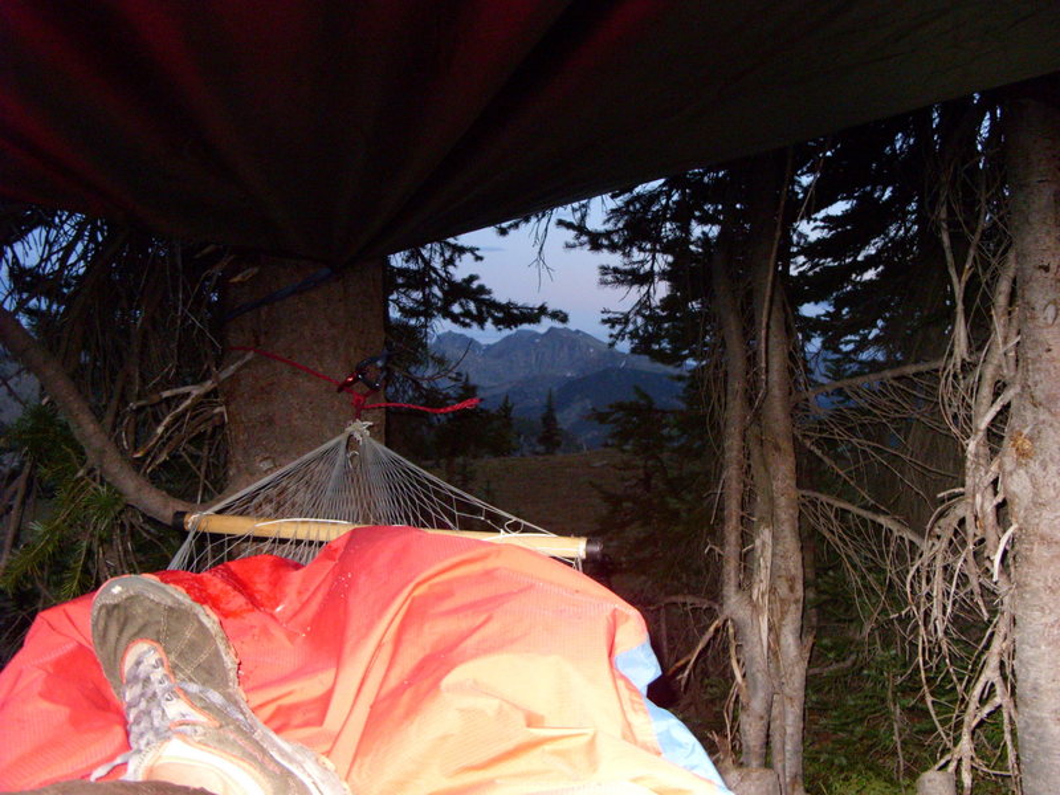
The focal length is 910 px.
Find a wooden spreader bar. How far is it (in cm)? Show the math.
Pixel: (337, 528)
Endpoints: (174, 520), (599, 547)
Size in pixels = √((599 − 174)² + (547 − 520)²) = 426 px
Actual size ≈ 85.3 cm
Distance from the camera = focal length × actual size / size in pixels = 910 × 85.3 / 426 = 182.2 cm
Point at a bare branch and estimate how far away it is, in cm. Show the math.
Pixel: (868, 379)
Endpoints: (791, 396), (945, 361)
Size in pixels = √((945 − 791)² + (396 − 361)²) = 158 px
Actual size ≈ 47.4 cm
Distance from the camera = focal length × actual size / size in pixels = 910 × 47.4 / 158 = 273.0 cm
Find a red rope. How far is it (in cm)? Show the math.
Pixel: (359, 396)
Endpoints: (232, 349), (473, 407)
Size in pixels = √((473 − 232)² + (407 − 349)²) = 248 px
Actual size ≈ 57.0 cm
Distance from the camera = focal length × actual size / size in pixels = 910 × 57.0 / 248 = 209.2 cm
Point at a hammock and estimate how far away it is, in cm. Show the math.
Pixel: (349, 505)
Endpoints: (174, 517), (591, 541)
Size in pixels = √((591 − 174)² + (541 − 517)²) = 418 px
Actual size ≈ 92.1 cm
Distance from the camera = focal length × actual size / size in pixels = 910 × 92.1 / 418 = 200.5 cm
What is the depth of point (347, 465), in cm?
202.8
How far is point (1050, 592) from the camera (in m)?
1.96
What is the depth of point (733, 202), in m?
3.07
